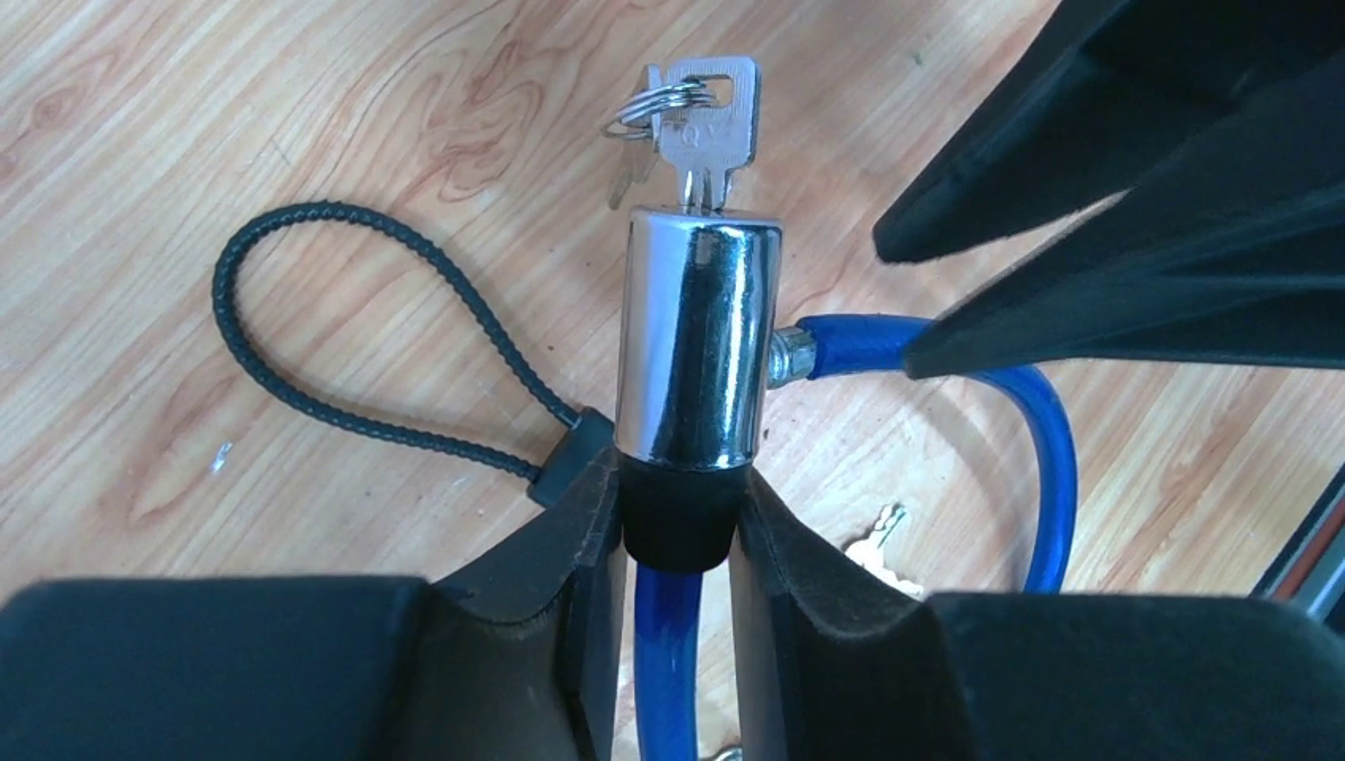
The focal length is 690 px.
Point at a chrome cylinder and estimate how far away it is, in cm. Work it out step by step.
Position in the image: (703, 257)
Edge pixels: (688, 470), (706, 214)
Span in pixels = √((706 − 688)² + (470 − 214)²) = 257 px
Physical span ≈ 4.0 cm
Depth = focal length × physical span / span in pixels = 690 × 4.0 / 257 = 10.7 cm
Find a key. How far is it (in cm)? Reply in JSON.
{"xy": [708, 133], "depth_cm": 10.6}
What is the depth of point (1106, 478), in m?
0.282
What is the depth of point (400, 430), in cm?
20.1
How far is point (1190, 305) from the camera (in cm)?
9.9
